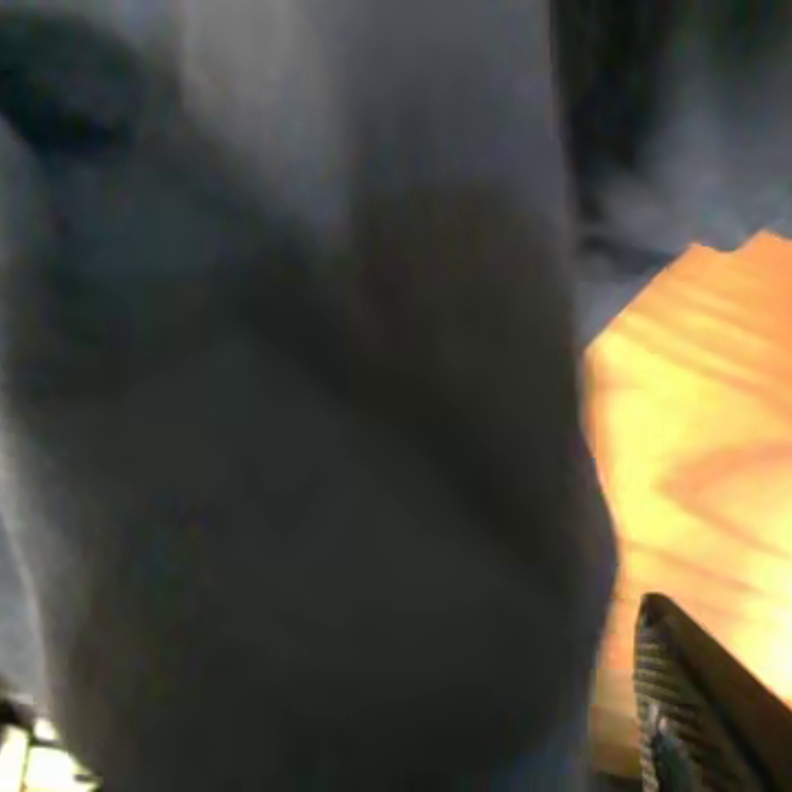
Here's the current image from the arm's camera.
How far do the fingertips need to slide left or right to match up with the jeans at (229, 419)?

2.4 in to the left

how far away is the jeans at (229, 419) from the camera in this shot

Approx. 6.6 in

